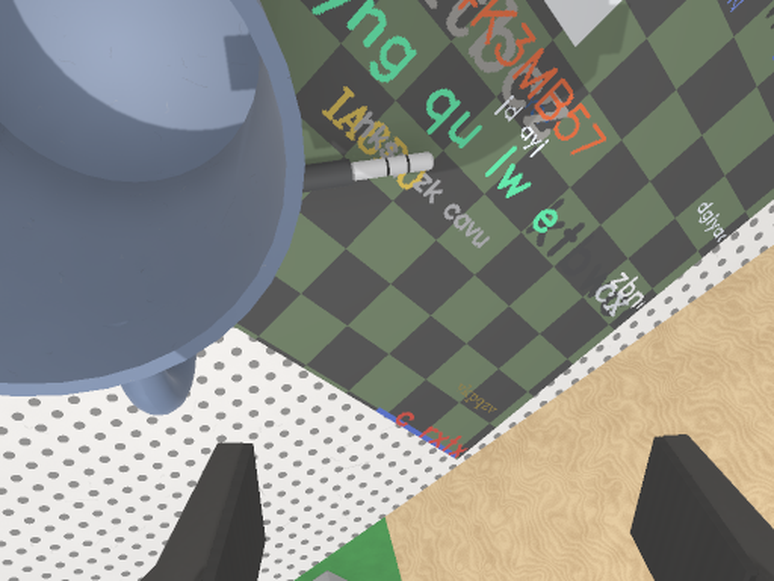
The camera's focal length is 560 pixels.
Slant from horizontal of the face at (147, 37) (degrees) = 0
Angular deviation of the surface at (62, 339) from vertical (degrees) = 0
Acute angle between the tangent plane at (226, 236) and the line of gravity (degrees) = 0
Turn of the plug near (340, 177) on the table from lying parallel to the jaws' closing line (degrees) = 4
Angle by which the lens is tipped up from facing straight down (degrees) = 35
